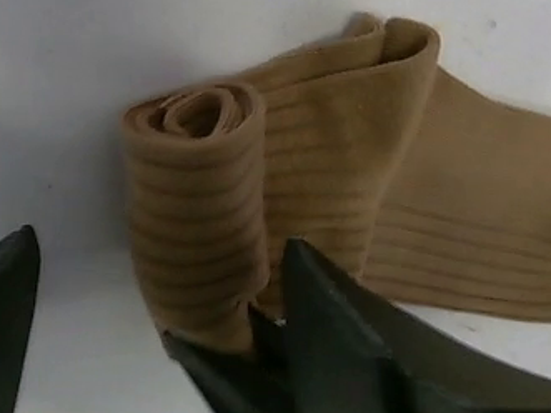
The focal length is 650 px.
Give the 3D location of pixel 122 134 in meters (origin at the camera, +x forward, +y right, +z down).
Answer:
(0.148, -0.036, -0.017)

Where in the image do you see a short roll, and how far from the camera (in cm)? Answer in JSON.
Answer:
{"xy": [197, 202], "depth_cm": 14.8}

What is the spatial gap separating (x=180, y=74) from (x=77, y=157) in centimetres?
3.3

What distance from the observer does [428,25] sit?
19.2 cm

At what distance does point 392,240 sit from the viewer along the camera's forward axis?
0.22 meters

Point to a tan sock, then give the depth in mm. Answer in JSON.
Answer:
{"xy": [521, 220], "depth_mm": 248}

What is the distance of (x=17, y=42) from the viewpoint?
136 millimetres

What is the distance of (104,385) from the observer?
196mm

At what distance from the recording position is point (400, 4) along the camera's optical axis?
0.602 feet

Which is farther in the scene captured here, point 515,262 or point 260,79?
point 515,262

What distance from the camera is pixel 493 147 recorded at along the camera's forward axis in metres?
0.23

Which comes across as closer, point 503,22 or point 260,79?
point 260,79

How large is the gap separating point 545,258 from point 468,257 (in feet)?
0.12

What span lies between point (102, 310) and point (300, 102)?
80 mm

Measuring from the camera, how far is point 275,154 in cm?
17.5

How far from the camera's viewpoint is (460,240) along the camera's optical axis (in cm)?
23.9

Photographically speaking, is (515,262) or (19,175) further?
(515,262)

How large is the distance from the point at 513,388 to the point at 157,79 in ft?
0.37

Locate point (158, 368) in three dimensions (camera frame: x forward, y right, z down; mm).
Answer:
(204, -37, 51)
